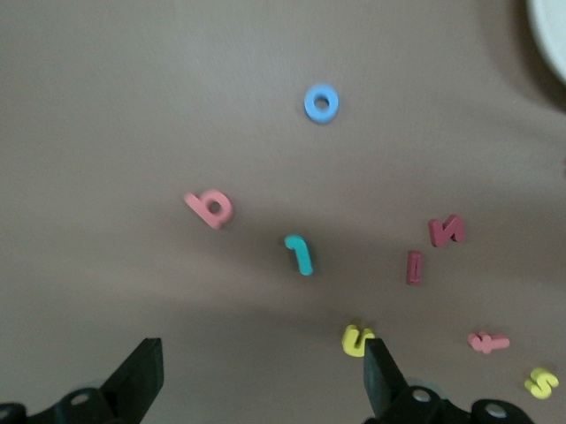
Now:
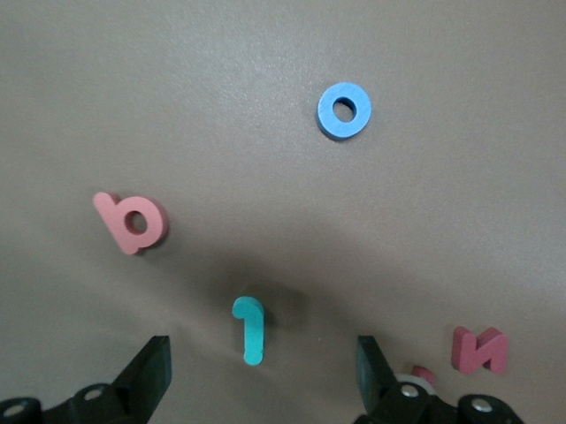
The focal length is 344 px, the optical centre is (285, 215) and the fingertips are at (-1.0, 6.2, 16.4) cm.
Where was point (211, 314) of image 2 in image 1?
[273, 252]
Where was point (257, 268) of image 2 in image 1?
[294, 216]
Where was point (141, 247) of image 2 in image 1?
[221, 222]
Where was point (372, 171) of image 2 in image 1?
[349, 136]
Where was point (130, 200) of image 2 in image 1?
[206, 193]
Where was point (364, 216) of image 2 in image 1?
[352, 166]
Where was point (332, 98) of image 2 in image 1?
[312, 98]
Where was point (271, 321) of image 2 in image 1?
[311, 245]
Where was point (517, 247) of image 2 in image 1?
[455, 158]
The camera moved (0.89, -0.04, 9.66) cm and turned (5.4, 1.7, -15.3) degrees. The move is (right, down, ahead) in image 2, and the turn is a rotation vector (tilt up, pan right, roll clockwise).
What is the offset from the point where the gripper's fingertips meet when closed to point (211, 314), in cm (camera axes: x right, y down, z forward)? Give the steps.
Match in image 1: (273, 252)
Lens distortion: small
With the camera's turn undone = (273, 252) rotated by (-5.4, -1.7, 15.3) degrees = (249, 279)
Disparity in x = 249 - 211 = 38 px
Pixels from centre = 249 - 285 = -36 px
Depth = (focal length * move right - pixels from centre * move ahead) / disparity = (344 * 0.89 - (-36) * 9.66) / 38 = (306.16 - (-347.76)) / 38 = 653.92 / 38 = 17.2 cm
Right of the camera = (x - centre x) * depth / focal length = (211 - 285) * 17.2 / 344 = -3.7 cm
Down from the camera = (y - centre y) * depth / focal length = (314 - 215) * 17.2 / 344 = 5.0 cm
Offset = (right, down, depth) - fingertips = (-3.7, 5.0, 17.2) - (-1.0, 6.2, 16.4) = (-2.7, -1.2, 0.8) cm
Is that point where the fingertips would close? maybe
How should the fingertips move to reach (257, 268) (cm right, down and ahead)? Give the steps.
Match in image 1: (294, 216)
Lens distortion: small
With the camera's turn undone = (294, 216) rotated by (-5.4, -1.7, 15.3) degrees = (279, 249)
Disparity in x = 279 - 257 = 22 px
Pixels from centre = 279 - 285 = -6 px
Depth = (focal length * move right - pixels from centre * move ahead) / disparity = (344 * 0.89 - (-6) * 9.66) / 22 = (306.16 - (-57.96)) / 22 = 364.12 / 22 = 16.6 cm
Right of the camera = (x - centre x) * depth / focal length = (257 - 285) * 16.6 / 344 = -1.4 cm
Down from the camera = (y - centre y) * depth / focal length = (268 - 215) * 16.6 / 344 = 2.6 cm
Offset = (right, down, depth) - fingertips = (-1.4, 2.6, 16.6) - (-1.0, 6.2, 16.4) = (-0.4, -3.6, 0.2) cm
Is that point where the fingertips would close? no
